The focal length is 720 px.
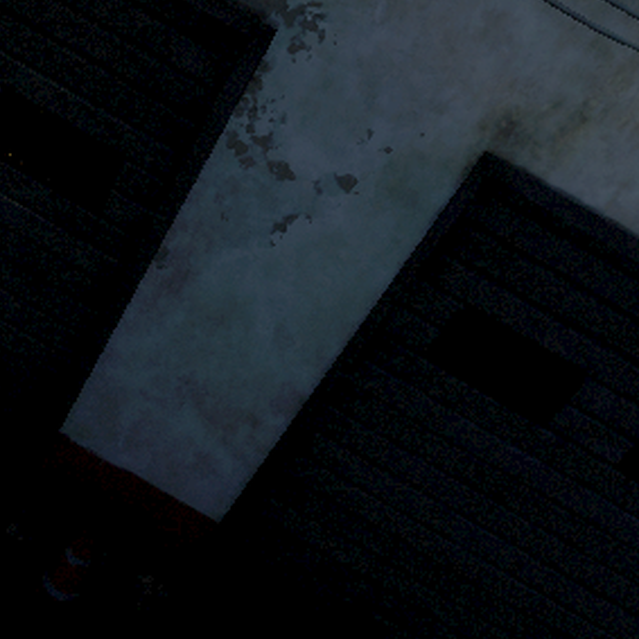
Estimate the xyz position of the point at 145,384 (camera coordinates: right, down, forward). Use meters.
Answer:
(-0.91, 0.34, 3.67)

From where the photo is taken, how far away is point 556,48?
9.60ft

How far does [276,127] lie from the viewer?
10.1ft

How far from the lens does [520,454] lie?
154 inches

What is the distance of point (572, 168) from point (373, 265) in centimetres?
90

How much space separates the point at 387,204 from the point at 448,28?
0.76m

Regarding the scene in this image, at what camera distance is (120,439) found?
3817 mm

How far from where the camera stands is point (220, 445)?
3794 mm

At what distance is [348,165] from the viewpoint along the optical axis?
10.3ft

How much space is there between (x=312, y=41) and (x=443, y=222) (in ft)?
3.29

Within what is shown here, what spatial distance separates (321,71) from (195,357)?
151 centimetres

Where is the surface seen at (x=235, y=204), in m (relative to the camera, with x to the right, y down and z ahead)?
(-0.39, -0.53, 3.25)

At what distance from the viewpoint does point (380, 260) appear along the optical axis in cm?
333

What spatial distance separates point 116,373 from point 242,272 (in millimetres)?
892

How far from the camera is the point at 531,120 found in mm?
3047

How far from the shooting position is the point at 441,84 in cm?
300

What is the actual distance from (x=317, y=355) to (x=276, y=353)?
0.64 feet

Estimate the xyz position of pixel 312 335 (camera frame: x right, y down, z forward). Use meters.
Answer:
(-0.05, 0.07, 3.50)
